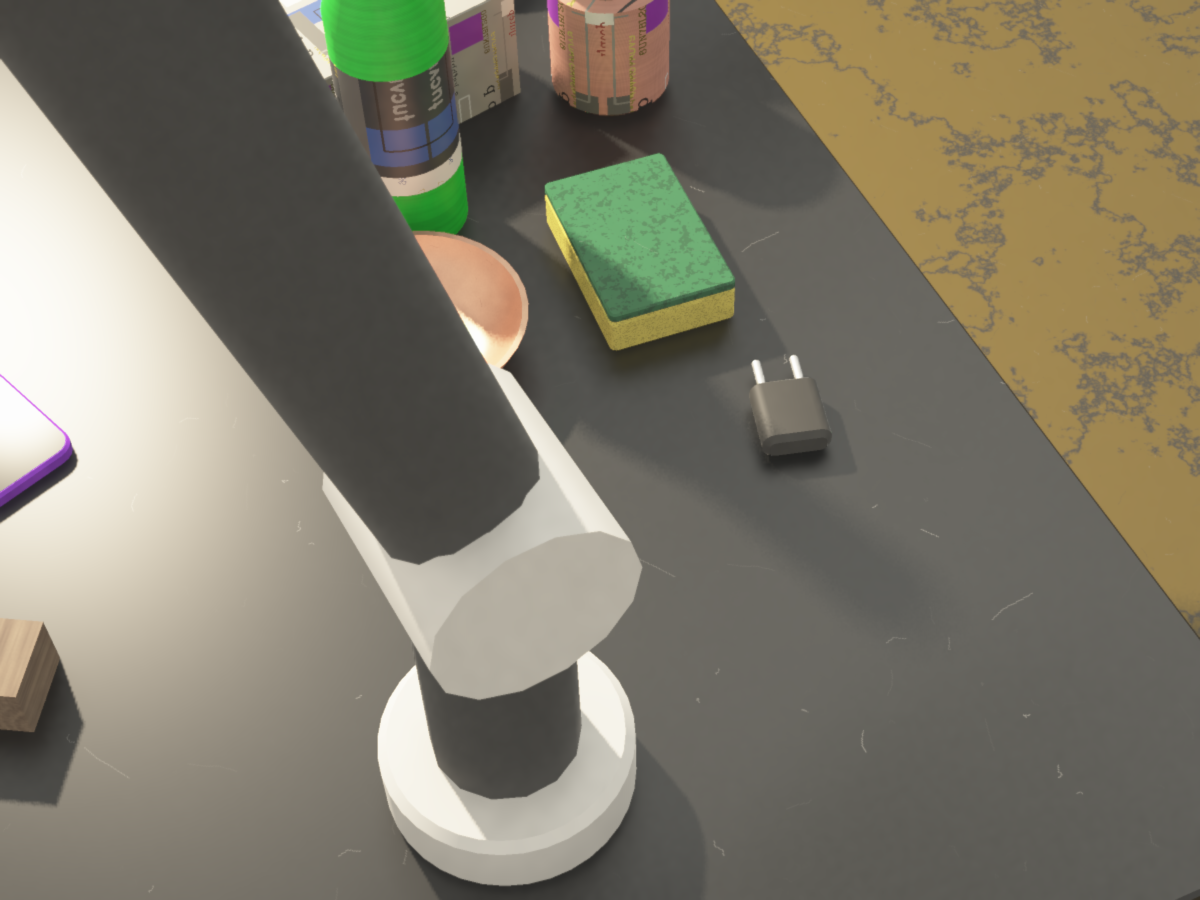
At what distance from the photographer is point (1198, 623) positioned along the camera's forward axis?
5.113ft

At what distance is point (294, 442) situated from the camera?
89.0 cm

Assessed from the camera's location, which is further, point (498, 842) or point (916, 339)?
point (916, 339)

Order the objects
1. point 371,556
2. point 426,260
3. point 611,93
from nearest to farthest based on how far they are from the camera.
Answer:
point 426,260 < point 371,556 < point 611,93

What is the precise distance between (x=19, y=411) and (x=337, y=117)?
49.1 centimetres

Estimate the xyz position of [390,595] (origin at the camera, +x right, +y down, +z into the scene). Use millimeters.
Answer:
(-71, 49, 615)

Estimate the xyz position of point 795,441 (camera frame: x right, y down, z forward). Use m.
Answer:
(0.093, -0.004, 0.867)

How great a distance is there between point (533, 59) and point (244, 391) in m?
0.29

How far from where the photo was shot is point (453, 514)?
0.57 metres

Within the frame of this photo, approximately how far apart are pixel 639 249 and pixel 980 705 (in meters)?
0.29

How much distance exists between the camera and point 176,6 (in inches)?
15.50

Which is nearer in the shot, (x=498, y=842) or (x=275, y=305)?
(x=275, y=305)

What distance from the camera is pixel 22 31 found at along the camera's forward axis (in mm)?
387

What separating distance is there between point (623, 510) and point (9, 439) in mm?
300

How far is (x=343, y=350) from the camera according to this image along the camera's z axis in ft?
1.62

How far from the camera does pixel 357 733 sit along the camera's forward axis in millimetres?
786

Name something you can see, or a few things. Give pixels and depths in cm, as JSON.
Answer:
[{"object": "sponge", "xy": [639, 251], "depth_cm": 92.7}]

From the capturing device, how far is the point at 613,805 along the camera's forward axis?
0.73m
